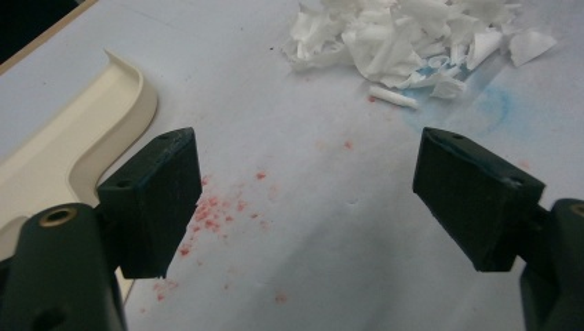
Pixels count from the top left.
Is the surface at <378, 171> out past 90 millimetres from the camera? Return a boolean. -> true
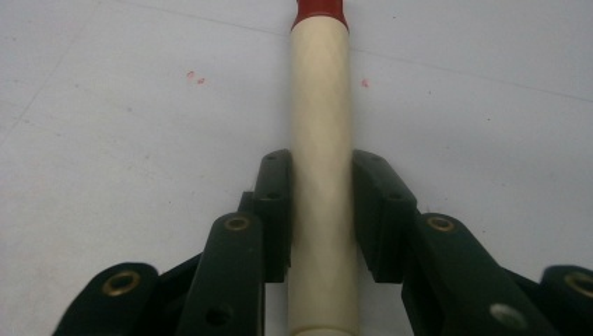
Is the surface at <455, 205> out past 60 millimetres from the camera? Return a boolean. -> true
